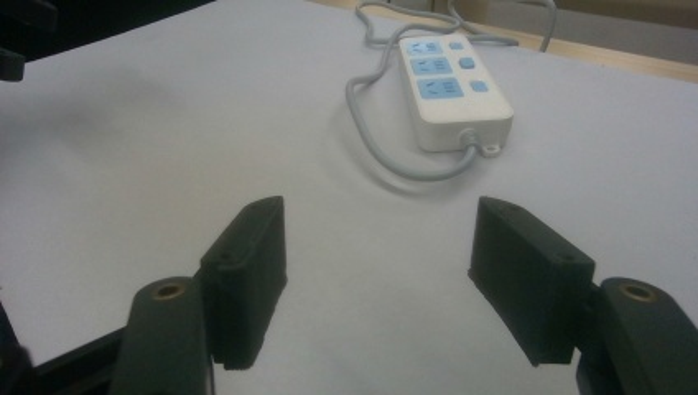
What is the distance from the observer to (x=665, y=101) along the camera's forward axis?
1.034ft

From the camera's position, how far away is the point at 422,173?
0.253 metres

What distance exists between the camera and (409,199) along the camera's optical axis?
251 mm

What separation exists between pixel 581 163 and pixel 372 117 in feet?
0.562

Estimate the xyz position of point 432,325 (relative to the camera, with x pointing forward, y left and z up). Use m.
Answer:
(0.186, -0.044, -0.067)

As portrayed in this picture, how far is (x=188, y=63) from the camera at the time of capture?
44.5cm

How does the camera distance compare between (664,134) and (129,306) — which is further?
(664,134)

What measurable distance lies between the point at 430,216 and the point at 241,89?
0.858ft

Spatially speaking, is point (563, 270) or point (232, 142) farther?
point (232, 142)

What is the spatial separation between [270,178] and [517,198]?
18.1 centimetres

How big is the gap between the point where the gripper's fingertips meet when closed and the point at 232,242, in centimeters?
5.0

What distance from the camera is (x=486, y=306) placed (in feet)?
0.627

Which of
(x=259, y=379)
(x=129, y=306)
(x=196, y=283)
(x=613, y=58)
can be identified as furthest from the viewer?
(x=613, y=58)

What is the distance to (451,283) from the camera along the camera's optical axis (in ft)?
0.663

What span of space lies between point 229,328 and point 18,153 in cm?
38.5

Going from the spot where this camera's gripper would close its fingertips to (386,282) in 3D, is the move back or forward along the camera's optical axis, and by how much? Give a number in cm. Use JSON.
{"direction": "forward", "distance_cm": 9.4}

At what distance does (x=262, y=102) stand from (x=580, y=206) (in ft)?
0.957

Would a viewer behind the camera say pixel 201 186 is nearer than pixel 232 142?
Yes

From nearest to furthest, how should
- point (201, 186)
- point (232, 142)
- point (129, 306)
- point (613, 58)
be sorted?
point (129, 306) → point (201, 186) → point (232, 142) → point (613, 58)

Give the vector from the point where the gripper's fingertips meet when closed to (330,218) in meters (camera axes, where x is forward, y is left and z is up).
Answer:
(0.133, 0.021, -0.008)

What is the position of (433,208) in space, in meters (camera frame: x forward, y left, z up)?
(0.244, -0.058, -0.007)

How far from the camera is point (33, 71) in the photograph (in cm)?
45.4

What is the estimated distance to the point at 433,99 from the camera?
11.28 inches

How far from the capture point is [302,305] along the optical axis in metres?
0.200

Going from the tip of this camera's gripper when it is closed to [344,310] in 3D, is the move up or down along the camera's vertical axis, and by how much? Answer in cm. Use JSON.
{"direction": "down", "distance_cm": 5.5}

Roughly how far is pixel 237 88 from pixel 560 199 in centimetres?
32.7

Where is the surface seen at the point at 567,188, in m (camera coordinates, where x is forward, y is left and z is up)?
(0.249, -0.153, 0.006)
